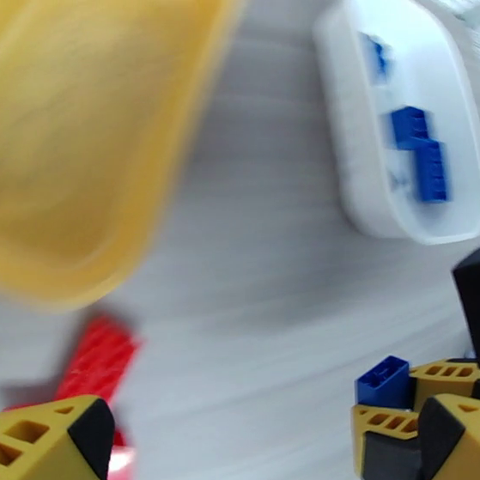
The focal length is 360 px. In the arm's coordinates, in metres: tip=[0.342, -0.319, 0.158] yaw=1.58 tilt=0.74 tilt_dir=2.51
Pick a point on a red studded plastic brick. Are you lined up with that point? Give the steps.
Red studded plastic brick: pixel (108, 349)
Where the gripper would land if lowered straight down: (146, 346)
Gap right in the picture ≈ -0.027 m
Gap up in the picture ≈ 0.002 m
Picture right, in the arm's axes = (cos(yaw), sin(yaw)) = (cos(1.58), sin(1.58)) = (-0.009, 1.000)
Picture up, in the arm's axes = (-sin(yaw), cos(yaw)) = (-1.000, -0.009)
Move = gap right × picture right + gap up × picture up = -0.027 × (-0.009, 1.000) + 0.002 × (-1.000, -0.009) = (-0.002, -0.027) m
New position = tip + move = (0.342, -0.319) + (-0.002, -0.027) = (0.340, -0.346) m
Distance to move = √((-0.002)² + (-0.027)²) = 0.027 m
Lined up (within 0.02 m)? 0.027 ≥ 0.02, so no
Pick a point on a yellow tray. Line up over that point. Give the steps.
Yellow tray: pixel (48, 112)
Where the gripper would land if lowered straight down: (146, 346)
Gap right in the picture ≈ -0.076 m
Gap up in the picture ≈ 0.145 m
Picture right, in the arm's axes = (cos(yaw), sin(yaw)) = (cos(1.58), sin(1.58)) = (-0.009, 1.000)
Picture up, in the arm's axes = (-sin(yaw), cos(yaw)) = (-1.000, -0.009)
Move = gap right × picture right + gap up × picture up = -0.076 × (-0.009, 1.000) + 0.145 × (-1.000, -0.009) = (-0.144, -0.077) m
New position = tip + move = (0.342, -0.319) + (-0.144, -0.077) = (0.198, -0.396) m
Distance to move = √((-0.144)² + (-0.077)²) = 0.163 m
Already lined up (within 0.02 m)? 0.163 ≥ 0.02, so no
